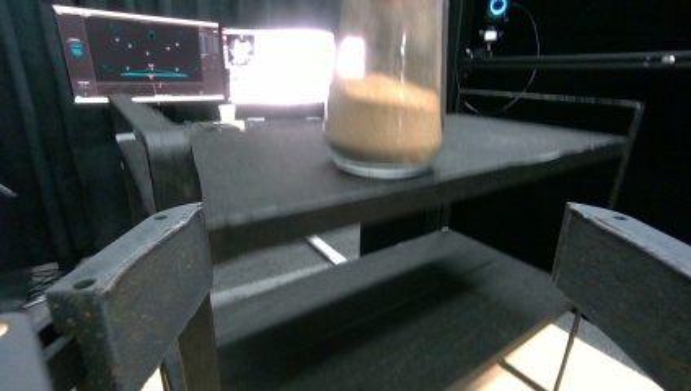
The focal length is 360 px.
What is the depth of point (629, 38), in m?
0.908
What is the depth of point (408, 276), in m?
0.353
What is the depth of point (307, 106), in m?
1.859
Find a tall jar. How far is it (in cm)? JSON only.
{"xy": [385, 109], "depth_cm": 14.6}
